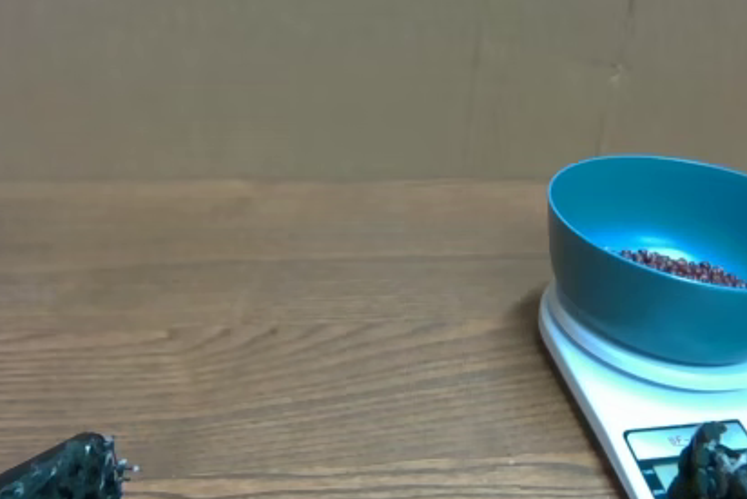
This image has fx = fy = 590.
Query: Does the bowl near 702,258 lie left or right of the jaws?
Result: Right, judging by the image.
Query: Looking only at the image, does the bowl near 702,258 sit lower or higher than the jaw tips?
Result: The bowl near 702,258 is higher in the image.
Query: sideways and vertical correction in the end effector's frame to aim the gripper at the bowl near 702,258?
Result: Go 20.5 cm to the right and 10.6 cm down.
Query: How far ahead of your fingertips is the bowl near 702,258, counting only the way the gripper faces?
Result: Approx. 29.6 cm.
